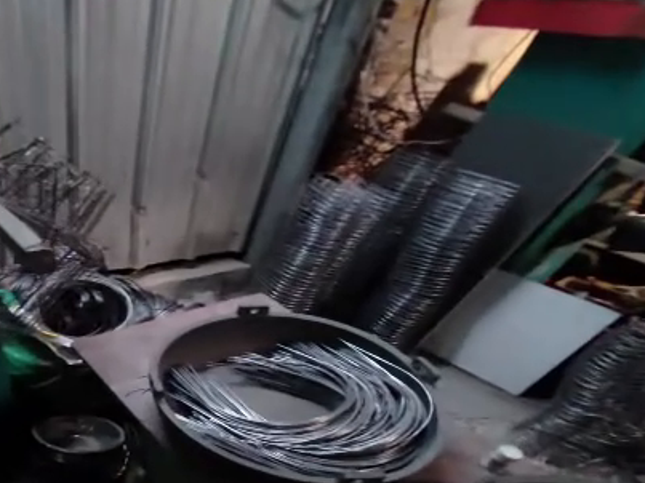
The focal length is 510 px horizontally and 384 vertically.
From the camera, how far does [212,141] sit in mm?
1559

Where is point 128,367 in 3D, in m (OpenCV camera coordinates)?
(-0.283, 0.242, 0.717)

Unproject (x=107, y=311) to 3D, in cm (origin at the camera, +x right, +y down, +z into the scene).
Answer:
(-48.4, 19.3, 112.0)

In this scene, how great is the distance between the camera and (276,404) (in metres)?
0.731

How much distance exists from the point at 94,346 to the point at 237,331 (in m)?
0.246

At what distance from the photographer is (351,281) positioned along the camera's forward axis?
1.853 m

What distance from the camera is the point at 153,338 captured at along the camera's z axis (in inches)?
30.77

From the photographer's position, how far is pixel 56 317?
125.1cm

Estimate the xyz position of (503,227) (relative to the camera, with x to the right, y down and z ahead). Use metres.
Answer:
(0.455, -0.022, 1.666)

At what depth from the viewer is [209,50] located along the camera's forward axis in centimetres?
142.8

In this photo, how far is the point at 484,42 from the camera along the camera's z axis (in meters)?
2.614

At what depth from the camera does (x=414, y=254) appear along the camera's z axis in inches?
66.69

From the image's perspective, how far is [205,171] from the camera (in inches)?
62.30
